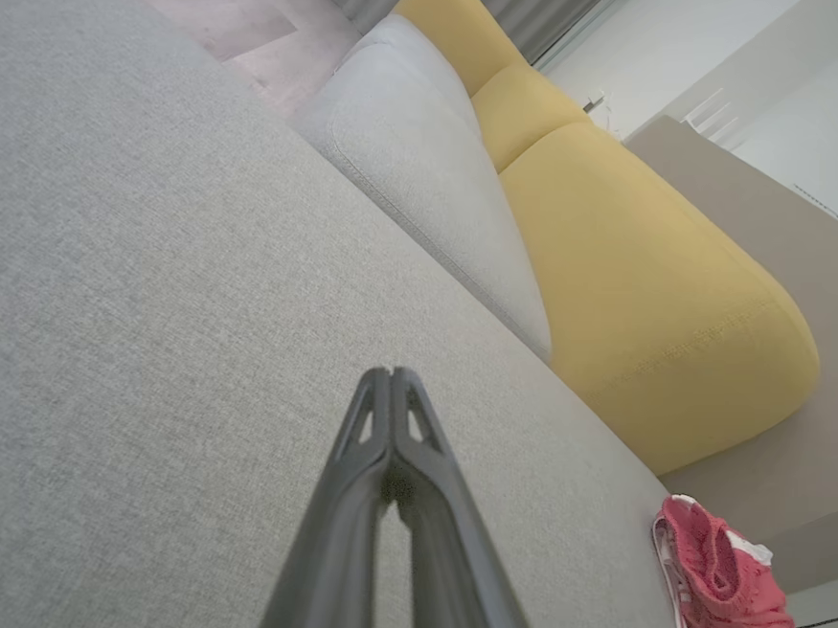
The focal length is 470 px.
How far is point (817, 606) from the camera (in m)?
0.80
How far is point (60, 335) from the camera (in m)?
0.17
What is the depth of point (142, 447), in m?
0.17
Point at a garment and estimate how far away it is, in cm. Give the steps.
Location: (729, 601)
Edge pixels: (671, 596), (770, 570)
Span in the image = sqrt((770 - 671)^2 + (596 - 570)^2) = 102 px
True span: about 9.2 cm
Depth = focal length * true span / span in the image = 470 * 9.2 / 102 = 42.4 cm
